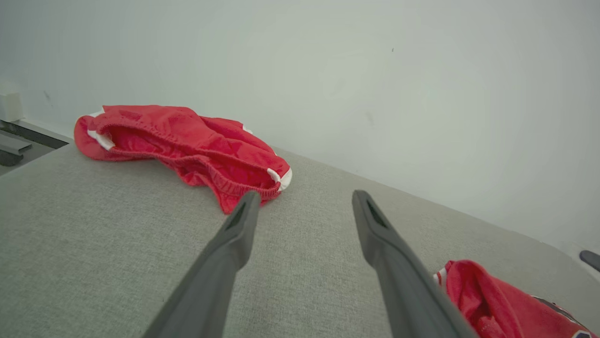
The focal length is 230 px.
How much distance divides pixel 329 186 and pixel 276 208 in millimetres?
120

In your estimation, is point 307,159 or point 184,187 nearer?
point 184,187

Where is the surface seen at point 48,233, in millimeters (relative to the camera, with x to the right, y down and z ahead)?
(-203, 52, 174)

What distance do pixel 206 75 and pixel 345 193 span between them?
1.594 ft

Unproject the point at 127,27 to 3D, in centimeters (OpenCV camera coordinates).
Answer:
(-42.9, -35.4, 56.8)

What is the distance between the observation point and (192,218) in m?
0.23

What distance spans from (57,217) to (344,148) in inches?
23.20

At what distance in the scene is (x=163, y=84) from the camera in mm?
623

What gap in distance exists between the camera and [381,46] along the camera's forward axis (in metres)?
0.55

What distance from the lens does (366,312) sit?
0.20 m

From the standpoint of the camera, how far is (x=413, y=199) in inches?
17.34

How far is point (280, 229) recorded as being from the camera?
0.25m

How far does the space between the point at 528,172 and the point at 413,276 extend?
0.87m

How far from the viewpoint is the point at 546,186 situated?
668mm

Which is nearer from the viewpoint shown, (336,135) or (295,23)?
(295,23)

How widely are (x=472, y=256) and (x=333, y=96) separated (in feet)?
1.48

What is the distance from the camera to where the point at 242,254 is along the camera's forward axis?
0.265 feet

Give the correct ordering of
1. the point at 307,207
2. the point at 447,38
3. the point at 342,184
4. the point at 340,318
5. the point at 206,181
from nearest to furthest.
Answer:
the point at 340,318 < the point at 206,181 < the point at 307,207 < the point at 342,184 < the point at 447,38

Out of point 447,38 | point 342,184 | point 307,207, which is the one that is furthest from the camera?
point 447,38

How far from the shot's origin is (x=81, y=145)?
0.882 feet

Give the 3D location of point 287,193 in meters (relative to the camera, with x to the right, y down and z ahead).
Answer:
(-0.017, 0.033, 0.310)

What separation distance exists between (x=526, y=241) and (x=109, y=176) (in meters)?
0.74

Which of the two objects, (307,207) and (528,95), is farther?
(528,95)
